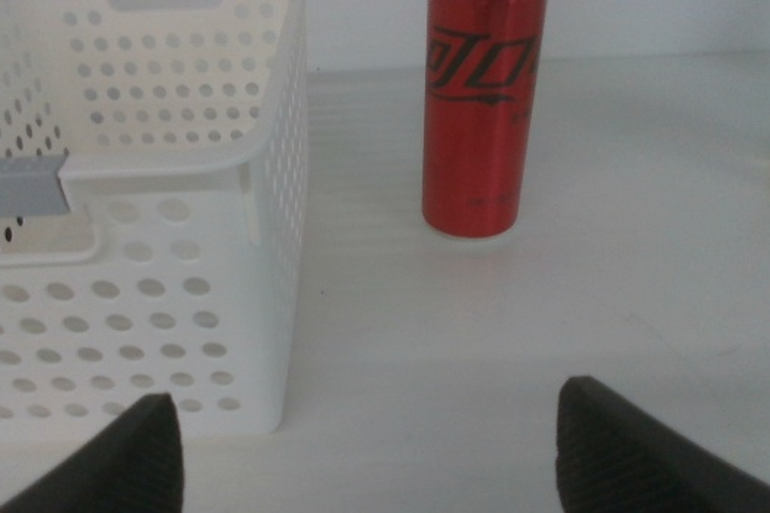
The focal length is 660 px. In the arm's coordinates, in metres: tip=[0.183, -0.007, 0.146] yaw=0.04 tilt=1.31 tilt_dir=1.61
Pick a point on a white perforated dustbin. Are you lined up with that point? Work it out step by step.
White perforated dustbin: at (178, 293)
Going straight down, the gripper lands: below the picture
Gap right in the picture: about -0.062 m
Gap up in the picture: about 0.094 m
Picture right, in the arm's axes = (cos(yaw), sin(yaw)) = (cos(0.04), sin(0.04)) = (0.999, 0.040)
Picture up, in the arm's axes = (-sin(yaw), cos(yaw)) = (-0.040, 0.999)
Move = gap right * picture right + gap up * picture up = -0.062 * (0.999, 0.040) + 0.094 * (-0.040, 0.999) = (-0.066, 0.091) m
Target = tip + move = (0.183, -0.007) + (-0.066, 0.091) = (0.117, 0.084) m
Length of the move = sqrt((-0.066)^2 + 0.091^2) = 0.112 m
Lined up (within 0.02 m)? 0.112 >= 0.02, so no
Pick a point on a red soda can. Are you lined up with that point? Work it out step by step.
Red soda can: at (482, 117)
Going straight down, the gripper lands: below the picture
Gap right in the picture: about 0.059 m
Gap up in the picture: about 0.223 m
Picture right, in the arm's axes = (cos(yaw), sin(yaw)) = (cos(0.04), sin(0.04)) = (0.999, 0.040)
Picture up, in the arm's axes = (-sin(yaw), cos(yaw)) = (-0.040, 0.999)
Move = gap right * picture right + gap up * picture up = 0.059 * (0.999, 0.040) + 0.223 * (-0.040, 0.999) = (0.050, 0.225) m
Target = tip + move = (0.183, -0.007) + (0.050, 0.225) = (0.233, 0.218) m
Length of the move = sqrt(0.050^2 + 0.225^2) = 0.230 m
Lined up (within 0.02 m)? 0.230 >= 0.02, so no
